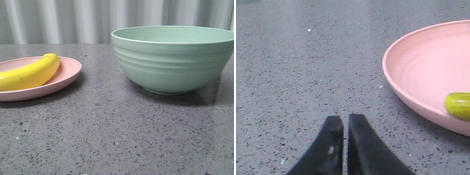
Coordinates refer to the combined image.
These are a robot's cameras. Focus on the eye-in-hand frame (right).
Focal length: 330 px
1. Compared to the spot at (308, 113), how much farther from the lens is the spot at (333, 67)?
75 mm.
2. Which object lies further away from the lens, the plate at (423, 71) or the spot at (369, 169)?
The plate at (423, 71).
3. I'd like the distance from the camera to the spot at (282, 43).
440 mm.
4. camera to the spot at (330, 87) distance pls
323 mm.
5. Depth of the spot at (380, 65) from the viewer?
355 mm.
